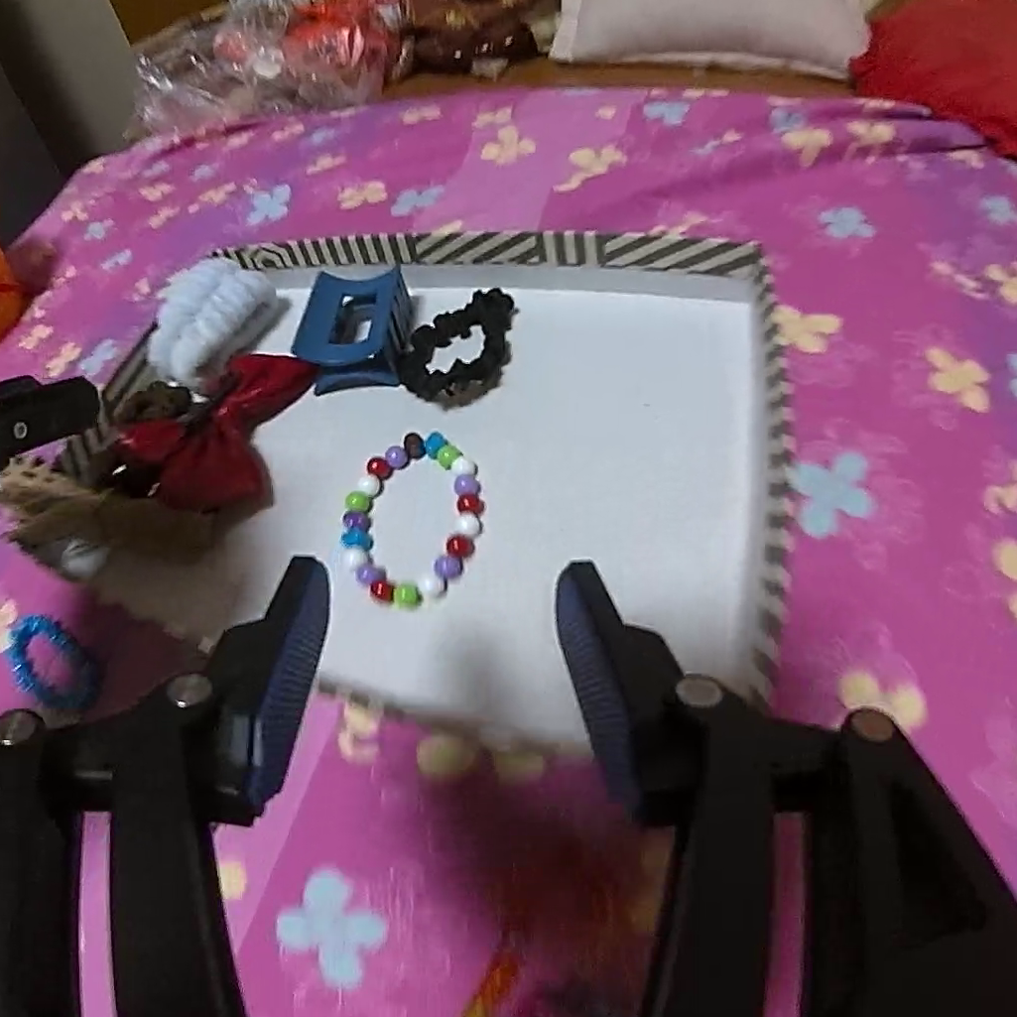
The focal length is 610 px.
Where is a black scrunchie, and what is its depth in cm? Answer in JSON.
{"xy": [488, 311], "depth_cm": 29.6}
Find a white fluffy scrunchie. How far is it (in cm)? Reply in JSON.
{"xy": [206, 307], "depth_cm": 32.1}
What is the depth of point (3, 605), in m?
0.271
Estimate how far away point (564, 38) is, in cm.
64.9
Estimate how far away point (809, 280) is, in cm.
27.4
